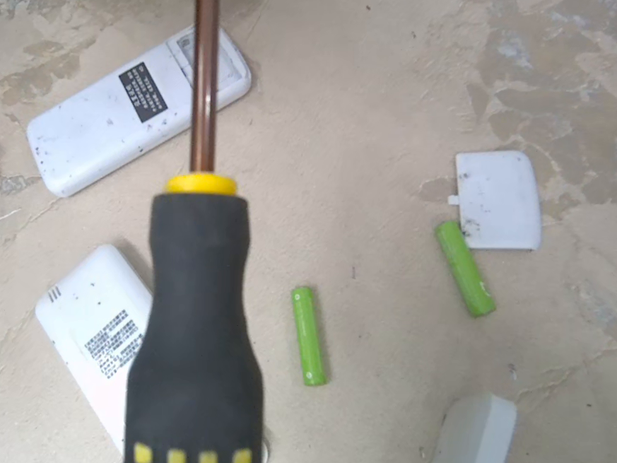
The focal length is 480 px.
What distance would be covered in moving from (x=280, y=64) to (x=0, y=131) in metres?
0.183

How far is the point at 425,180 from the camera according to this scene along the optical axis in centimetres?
27.3

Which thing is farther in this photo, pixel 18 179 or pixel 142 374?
pixel 18 179

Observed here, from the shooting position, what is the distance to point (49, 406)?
0.722ft

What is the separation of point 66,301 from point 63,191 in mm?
63

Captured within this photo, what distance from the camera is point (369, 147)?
0.278 meters

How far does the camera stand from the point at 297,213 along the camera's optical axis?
0.263 meters

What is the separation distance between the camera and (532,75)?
0.297 meters

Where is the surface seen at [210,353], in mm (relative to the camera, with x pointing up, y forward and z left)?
(-18, 74, 16)

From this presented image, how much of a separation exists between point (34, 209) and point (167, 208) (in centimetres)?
22.4

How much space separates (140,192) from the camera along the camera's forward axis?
26.2 cm

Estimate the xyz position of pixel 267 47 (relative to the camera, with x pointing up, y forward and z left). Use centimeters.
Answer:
(10.6, 29.9, 2.8)

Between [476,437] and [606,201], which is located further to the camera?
[606,201]

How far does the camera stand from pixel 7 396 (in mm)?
220

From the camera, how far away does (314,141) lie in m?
0.278

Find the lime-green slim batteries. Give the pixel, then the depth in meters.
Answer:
(309, 336), 0.232 meters

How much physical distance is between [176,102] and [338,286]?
0.425 ft

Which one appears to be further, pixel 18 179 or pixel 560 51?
pixel 560 51
